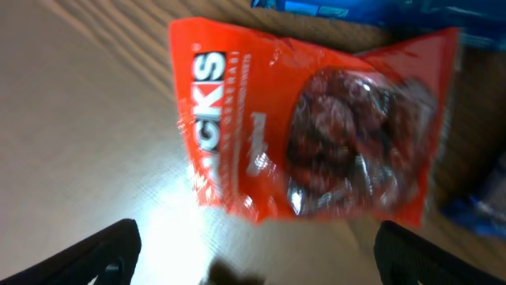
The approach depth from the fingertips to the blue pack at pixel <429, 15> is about 75 millimetres.
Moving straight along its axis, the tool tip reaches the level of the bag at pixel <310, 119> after 43 millimetres.
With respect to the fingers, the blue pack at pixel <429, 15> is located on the right.
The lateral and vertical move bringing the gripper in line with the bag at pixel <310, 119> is 27 millimetres right and 28 millimetres up.
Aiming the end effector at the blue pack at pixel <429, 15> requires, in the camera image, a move up.
